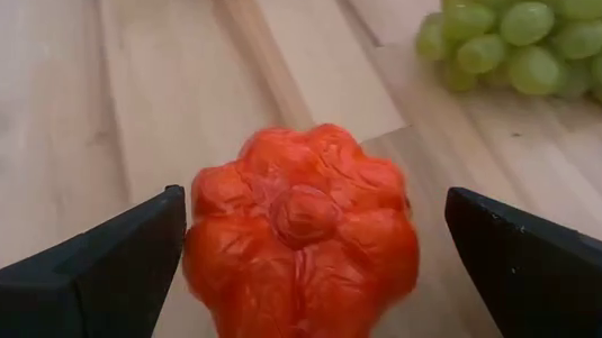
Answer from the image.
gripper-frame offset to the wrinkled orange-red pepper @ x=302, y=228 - 1 centimetre left / 0 centimetres down / 1 centimetre back
